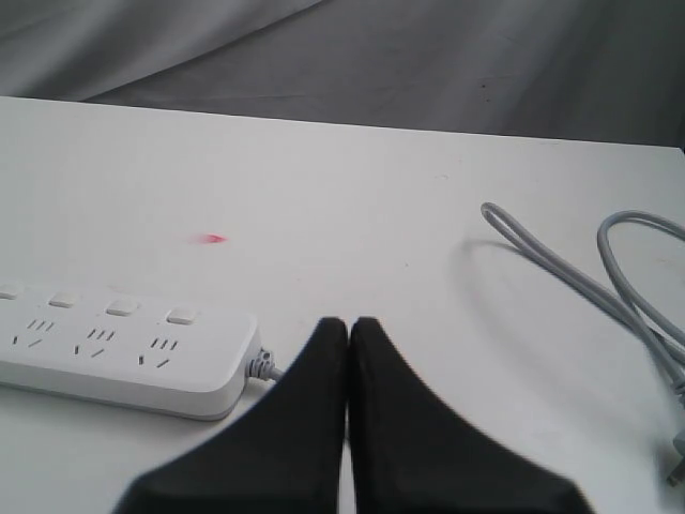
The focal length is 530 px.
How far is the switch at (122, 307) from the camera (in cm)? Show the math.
Real span ≈ 1.9 cm
Edges: (108, 307), (137, 307)
Apparent span = 137 − 108 = 29 px
Distance = focal length × real span ÷ apparent span = 530 × 1.9 ÷ 29 = 34.7 cm
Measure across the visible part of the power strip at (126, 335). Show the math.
Real span ≈ 7.1 cm
Edges: (116, 402), (132, 298)
Apparent span = √((132 − 116)² + (402 − 298)²) = 105 px
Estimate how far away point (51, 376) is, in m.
0.316
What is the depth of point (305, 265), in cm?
44.4
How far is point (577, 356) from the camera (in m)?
0.362
